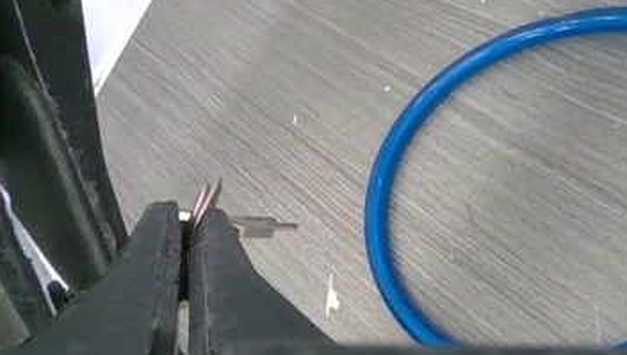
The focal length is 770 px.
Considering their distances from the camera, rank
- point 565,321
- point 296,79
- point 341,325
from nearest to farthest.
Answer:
point 565,321 → point 341,325 → point 296,79

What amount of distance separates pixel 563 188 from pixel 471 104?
0.070 m

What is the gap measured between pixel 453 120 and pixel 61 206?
30.0 centimetres

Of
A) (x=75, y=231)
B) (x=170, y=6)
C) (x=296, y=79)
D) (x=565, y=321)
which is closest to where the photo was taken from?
(x=75, y=231)

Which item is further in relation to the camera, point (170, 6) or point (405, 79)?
point (170, 6)

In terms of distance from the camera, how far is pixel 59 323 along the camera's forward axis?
0.087m

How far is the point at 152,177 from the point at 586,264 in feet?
1.063

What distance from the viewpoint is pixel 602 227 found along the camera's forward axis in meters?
0.372

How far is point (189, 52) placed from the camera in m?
0.593

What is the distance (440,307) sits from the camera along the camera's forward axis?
1.341 feet

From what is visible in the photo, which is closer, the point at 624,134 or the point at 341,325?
the point at 624,134

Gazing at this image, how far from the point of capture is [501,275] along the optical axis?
39.4cm

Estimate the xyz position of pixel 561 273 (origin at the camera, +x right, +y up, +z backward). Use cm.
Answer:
(11.2, -4.4, -37.7)

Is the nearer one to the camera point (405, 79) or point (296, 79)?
point (405, 79)

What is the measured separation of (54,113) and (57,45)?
1.5cm

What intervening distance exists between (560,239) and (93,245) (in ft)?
0.892

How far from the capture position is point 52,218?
0.171 metres

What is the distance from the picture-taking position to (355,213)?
45.7 cm

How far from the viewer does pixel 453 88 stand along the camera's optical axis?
0.435m

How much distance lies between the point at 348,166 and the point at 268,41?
4.92 inches

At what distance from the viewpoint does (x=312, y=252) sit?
468 mm

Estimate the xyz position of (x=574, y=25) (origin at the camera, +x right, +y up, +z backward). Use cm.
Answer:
(12.5, 7.4, -39.3)

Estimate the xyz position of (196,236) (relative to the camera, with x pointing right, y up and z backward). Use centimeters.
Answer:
(-1.9, -0.9, -12.3)
